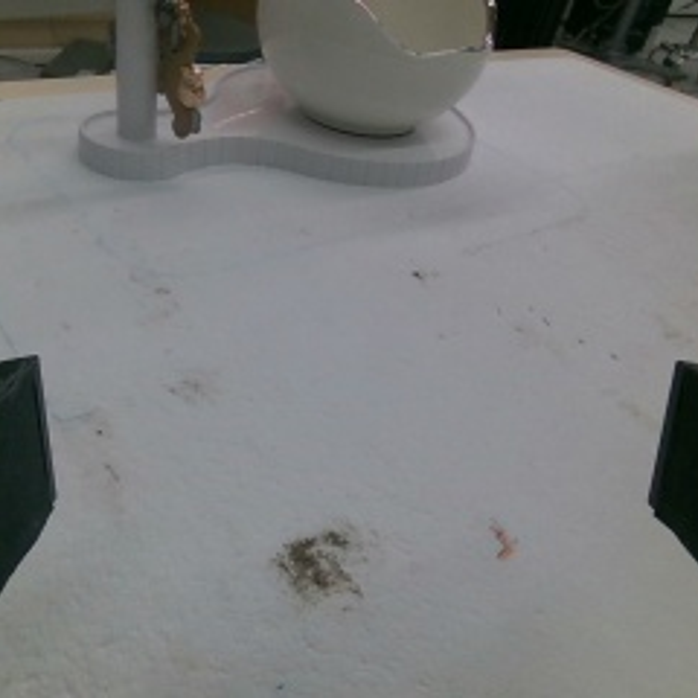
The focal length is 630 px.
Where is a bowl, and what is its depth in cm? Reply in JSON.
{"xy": [376, 62], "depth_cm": 32.1}
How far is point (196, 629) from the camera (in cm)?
15.0
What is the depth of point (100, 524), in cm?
16.7
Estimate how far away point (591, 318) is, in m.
0.280
